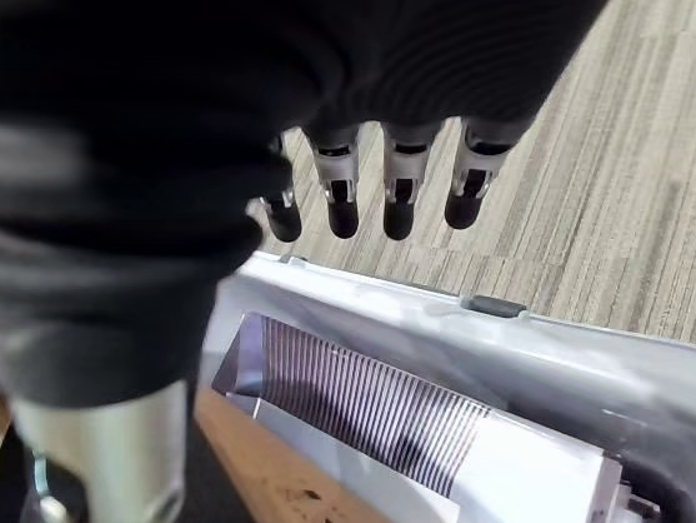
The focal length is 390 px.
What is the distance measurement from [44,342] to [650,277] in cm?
64.0

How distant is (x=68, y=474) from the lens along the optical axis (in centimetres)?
7.3

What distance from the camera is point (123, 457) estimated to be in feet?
0.241

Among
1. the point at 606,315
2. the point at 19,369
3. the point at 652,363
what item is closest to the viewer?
the point at 19,369

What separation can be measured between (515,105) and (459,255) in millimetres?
606

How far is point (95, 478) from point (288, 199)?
0.099 meters

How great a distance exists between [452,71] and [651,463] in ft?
0.600

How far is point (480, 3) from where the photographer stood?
0.064 m

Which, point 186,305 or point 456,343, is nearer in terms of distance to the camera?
point 186,305

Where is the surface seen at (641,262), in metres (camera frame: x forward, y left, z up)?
(0.535, -0.390, -0.002)

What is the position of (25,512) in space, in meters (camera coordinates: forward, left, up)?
(0.112, 0.097, -0.076)

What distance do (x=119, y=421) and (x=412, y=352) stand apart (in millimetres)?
160

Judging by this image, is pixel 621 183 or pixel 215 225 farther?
pixel 621 183

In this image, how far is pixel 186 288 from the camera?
0.214 ft

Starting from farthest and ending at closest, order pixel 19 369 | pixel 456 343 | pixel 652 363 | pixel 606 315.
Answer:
pixel 606 315
pixel 456 343
pixel 652 363
pixel 19 369

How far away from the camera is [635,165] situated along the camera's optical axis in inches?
23.10

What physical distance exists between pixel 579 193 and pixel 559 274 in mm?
132

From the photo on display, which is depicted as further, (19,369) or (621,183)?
(621,183)

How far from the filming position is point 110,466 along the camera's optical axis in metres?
0.073

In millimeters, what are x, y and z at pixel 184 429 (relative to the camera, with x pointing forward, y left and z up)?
(83, 35, -36)

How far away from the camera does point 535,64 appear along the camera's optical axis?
8.1 cm

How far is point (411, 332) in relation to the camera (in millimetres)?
196

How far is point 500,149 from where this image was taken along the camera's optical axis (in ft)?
0.425
